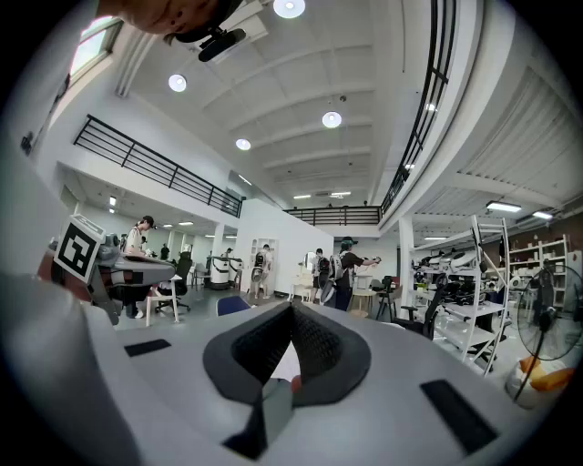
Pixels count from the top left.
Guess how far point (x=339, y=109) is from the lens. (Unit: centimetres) approximately 370.7 cm
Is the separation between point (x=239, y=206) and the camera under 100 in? no
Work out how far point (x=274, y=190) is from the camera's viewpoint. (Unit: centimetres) approximately 829.0 cm
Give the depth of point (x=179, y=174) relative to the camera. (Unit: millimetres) approximately 3371 mm
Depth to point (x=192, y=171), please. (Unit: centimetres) approximately 398.5 cm
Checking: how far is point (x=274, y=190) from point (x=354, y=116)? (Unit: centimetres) approximately 580.6 cm
